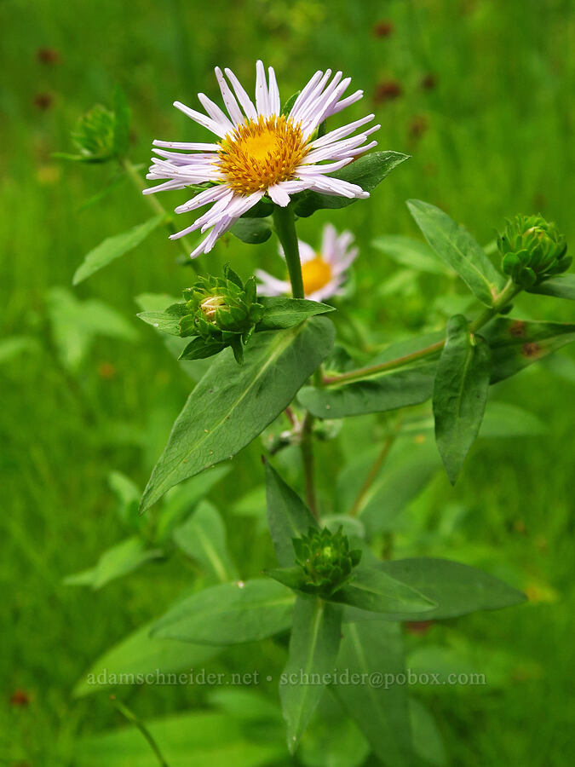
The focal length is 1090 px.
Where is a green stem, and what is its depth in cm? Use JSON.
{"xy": [432, 348], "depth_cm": 21.8}
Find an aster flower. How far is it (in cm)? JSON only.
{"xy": [261, 150], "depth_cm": 19.3}
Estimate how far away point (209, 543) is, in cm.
28.6
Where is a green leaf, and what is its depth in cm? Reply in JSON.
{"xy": [239, 400], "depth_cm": 19.5}
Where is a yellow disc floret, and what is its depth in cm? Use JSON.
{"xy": [261, 153], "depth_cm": 19.2}
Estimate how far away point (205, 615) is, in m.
0.231
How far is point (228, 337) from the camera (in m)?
0.189
